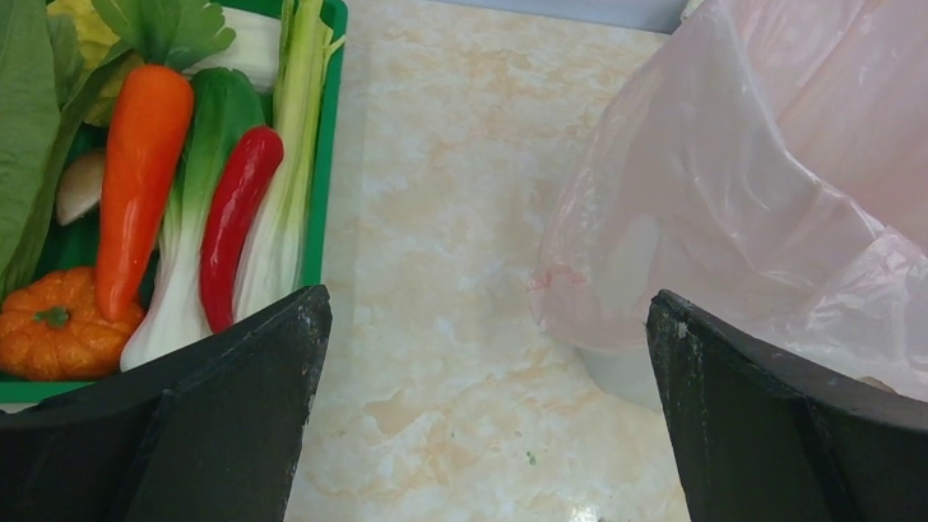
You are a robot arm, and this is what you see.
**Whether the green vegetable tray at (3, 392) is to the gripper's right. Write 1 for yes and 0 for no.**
0

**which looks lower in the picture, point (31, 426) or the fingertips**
Point (31, 426) is lower in the picture.

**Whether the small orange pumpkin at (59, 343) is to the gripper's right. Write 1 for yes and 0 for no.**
0

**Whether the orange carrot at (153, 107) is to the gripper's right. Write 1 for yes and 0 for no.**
0

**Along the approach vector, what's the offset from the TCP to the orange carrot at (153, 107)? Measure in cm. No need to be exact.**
About 21 cm, forward only.

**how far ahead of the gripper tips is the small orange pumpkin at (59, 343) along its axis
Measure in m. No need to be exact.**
Estimated 0.08 m.

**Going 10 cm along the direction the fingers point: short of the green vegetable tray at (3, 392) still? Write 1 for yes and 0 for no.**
0

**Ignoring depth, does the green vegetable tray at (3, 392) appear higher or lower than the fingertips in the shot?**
In the shot, the green vegetable tray at (3, 392) appears lower than the fingertips.

